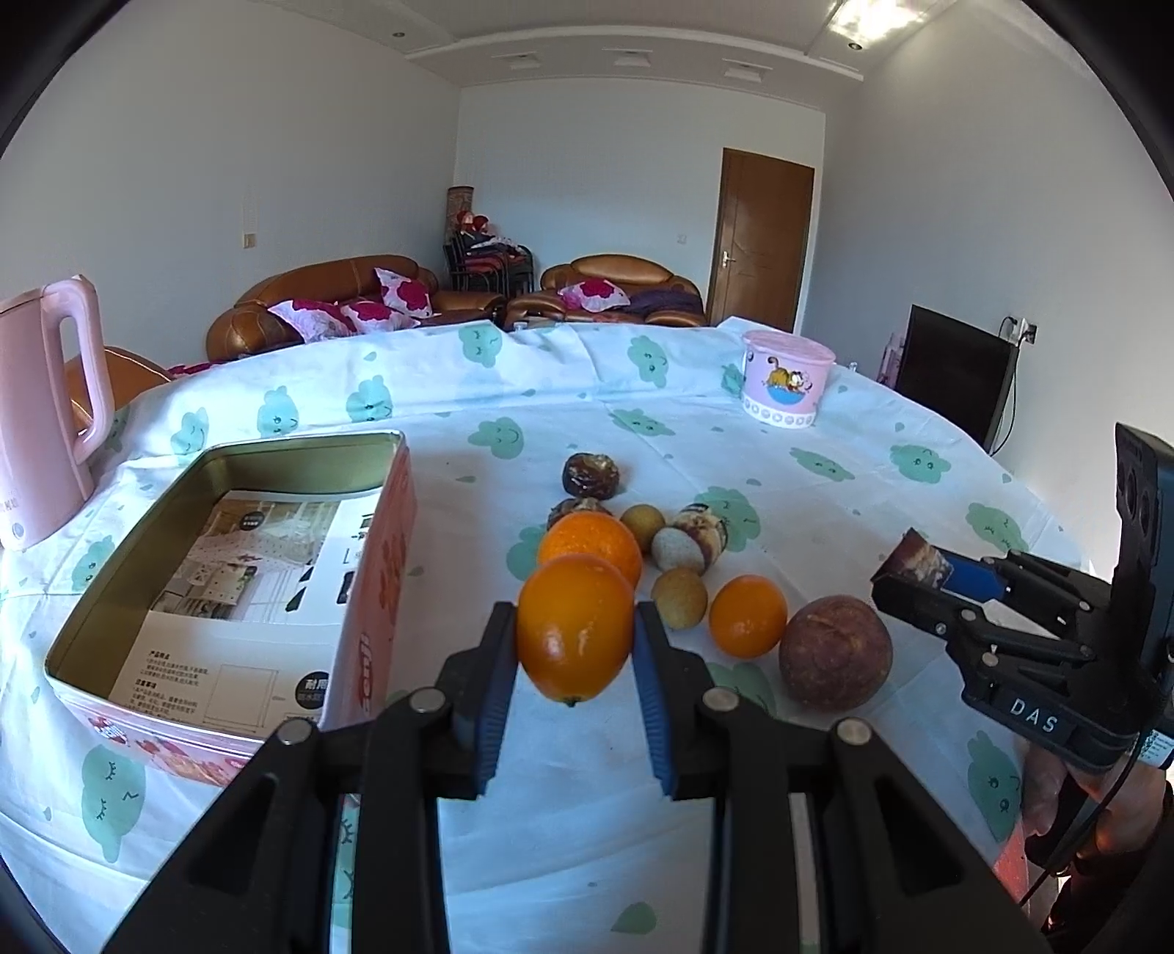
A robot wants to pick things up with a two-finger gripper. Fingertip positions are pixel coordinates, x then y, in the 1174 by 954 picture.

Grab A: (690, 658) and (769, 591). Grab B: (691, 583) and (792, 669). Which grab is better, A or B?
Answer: A

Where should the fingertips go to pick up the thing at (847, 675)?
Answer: [[729, 670], [905, 680]]

